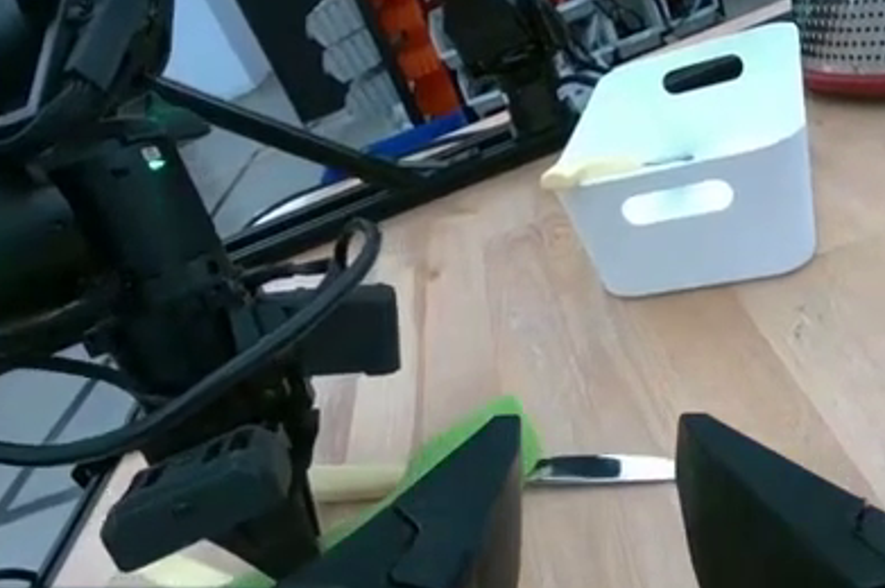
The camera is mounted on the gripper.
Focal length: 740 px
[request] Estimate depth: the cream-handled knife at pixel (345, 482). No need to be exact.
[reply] 39 centimeters
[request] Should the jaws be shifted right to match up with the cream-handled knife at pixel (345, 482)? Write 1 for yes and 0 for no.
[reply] 0
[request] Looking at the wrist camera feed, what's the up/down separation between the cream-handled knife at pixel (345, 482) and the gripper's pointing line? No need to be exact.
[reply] Down: 16 centimeters
